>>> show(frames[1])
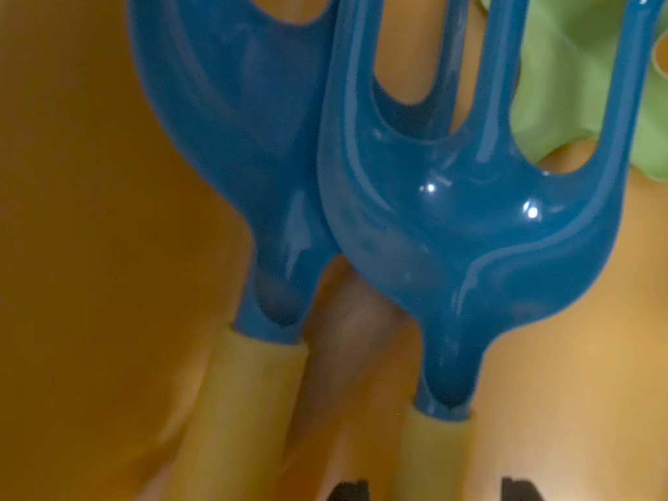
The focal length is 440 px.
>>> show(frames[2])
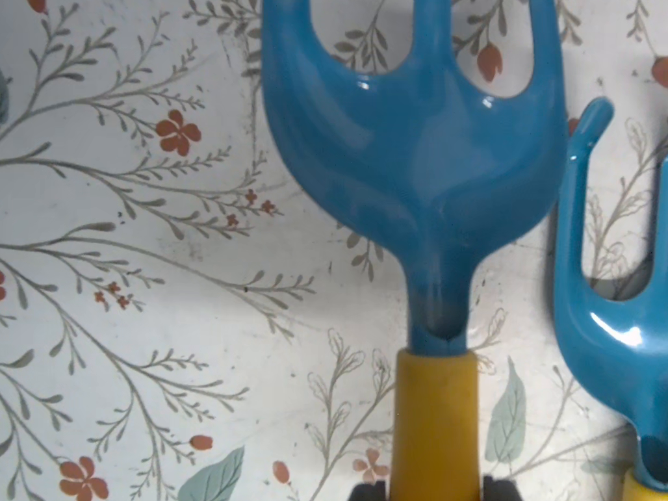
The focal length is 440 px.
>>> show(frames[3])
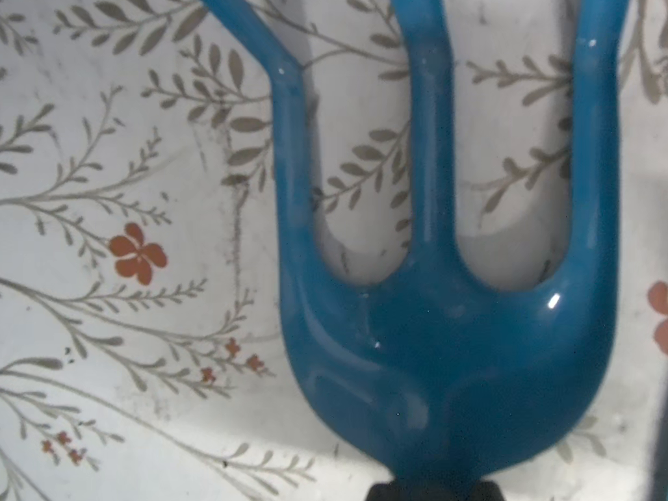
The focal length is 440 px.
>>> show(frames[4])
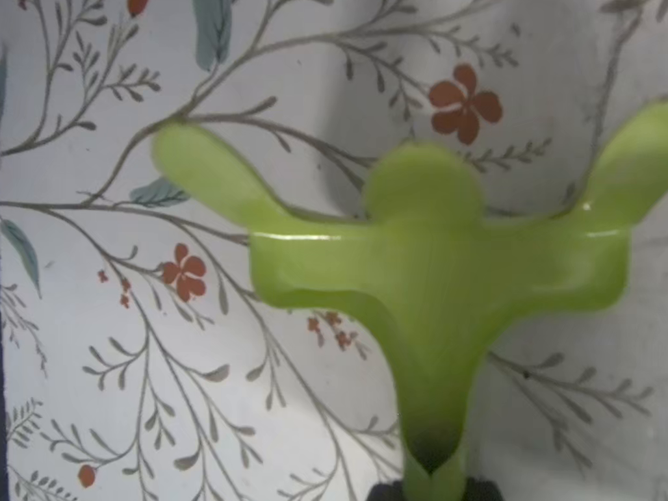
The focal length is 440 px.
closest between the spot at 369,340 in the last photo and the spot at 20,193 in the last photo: spot at 369,340 in the last photo
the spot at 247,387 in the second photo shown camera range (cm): 17
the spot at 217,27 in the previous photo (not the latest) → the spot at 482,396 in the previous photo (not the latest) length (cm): 10
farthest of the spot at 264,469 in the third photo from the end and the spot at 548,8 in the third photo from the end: spot at 264,469 in the third photo from the end
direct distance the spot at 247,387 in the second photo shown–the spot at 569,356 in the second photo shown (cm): 11
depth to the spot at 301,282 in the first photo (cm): 10
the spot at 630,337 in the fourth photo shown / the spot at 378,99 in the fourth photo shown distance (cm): 7
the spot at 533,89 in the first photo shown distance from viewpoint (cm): 11
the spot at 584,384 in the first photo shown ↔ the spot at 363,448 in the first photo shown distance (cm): 6
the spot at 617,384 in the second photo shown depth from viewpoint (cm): 13
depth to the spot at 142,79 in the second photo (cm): 17
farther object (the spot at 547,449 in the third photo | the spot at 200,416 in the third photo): spot at 200,416 in the third photo
